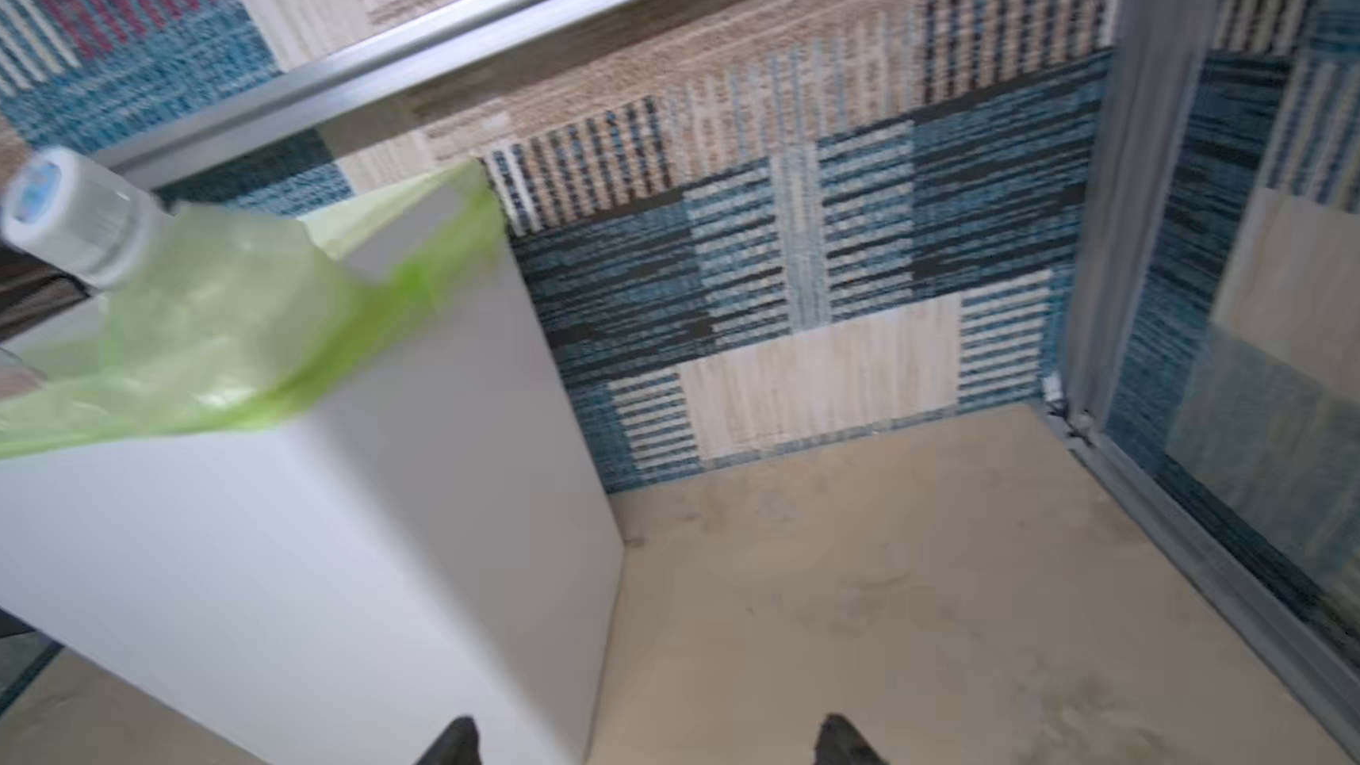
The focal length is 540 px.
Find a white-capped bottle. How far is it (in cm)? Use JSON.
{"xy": [73, 216], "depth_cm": 14.4}
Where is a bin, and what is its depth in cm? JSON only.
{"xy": [308, 545], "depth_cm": 21.8}
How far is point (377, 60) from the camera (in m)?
0.350
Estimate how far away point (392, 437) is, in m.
0.219
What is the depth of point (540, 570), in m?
0.330
